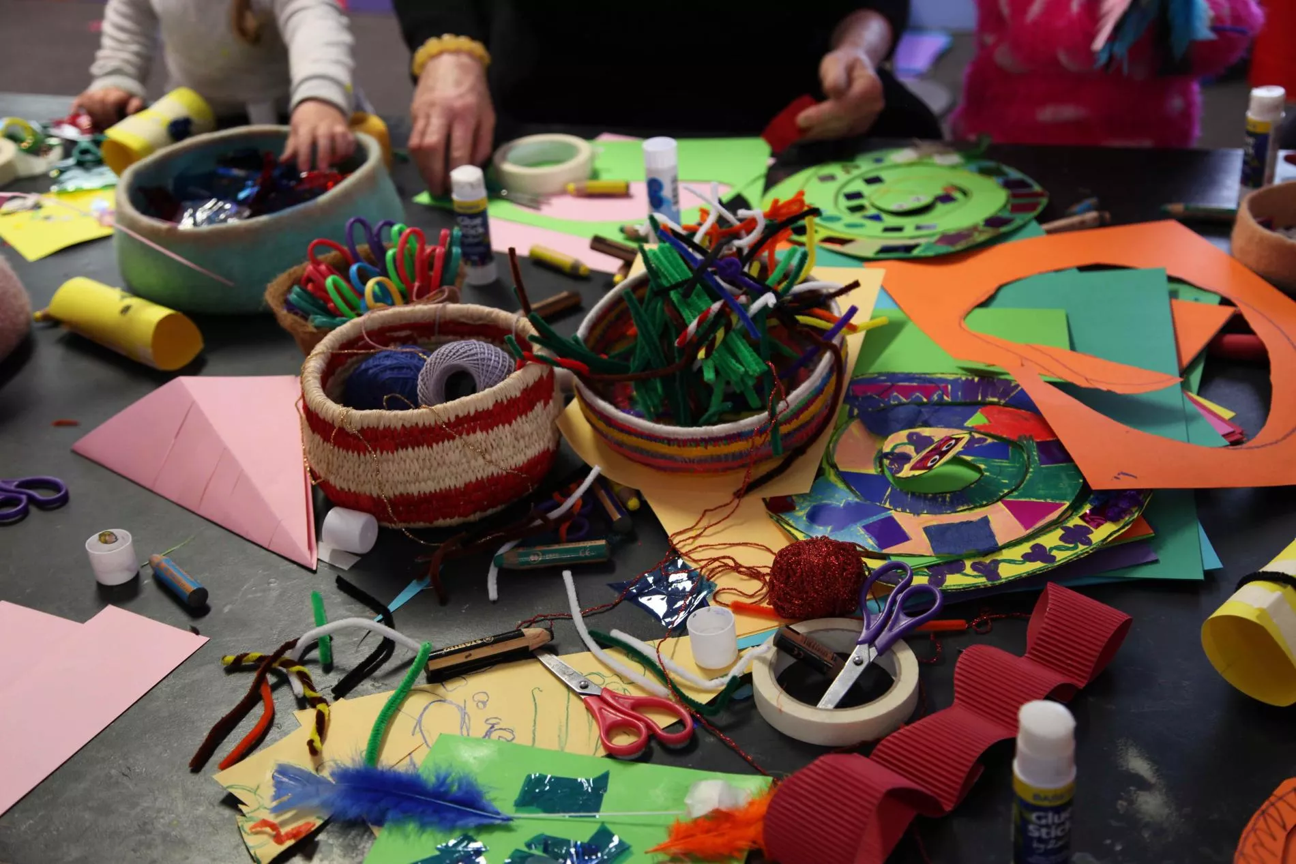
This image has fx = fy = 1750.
How far away from the viewer does the pink paper at pixel (220, 456) sit? Tell me briefly. Answer: I'd say 1.47 meters.
How far away from the viewer does the yellow paper at pixel (722, 487) sit? Tell me briefly. Answer: I'd say 1.38 meters.
How far away from the viewer does the teal felt bowl at pixel (245, 237) sit? Tell me briefly. Answer: I'd say 1.60 meters.
How far away from the viewer does the woven basket with red stripes at pixel (429, 439) sit? Tell me briefly. Answer: I'd say 1.32 meters.
How far away from the viewer does the woven colorful basket at pixel (698, 439) sit? Tell me briefly. Answer: I'd say 1.35 meters.
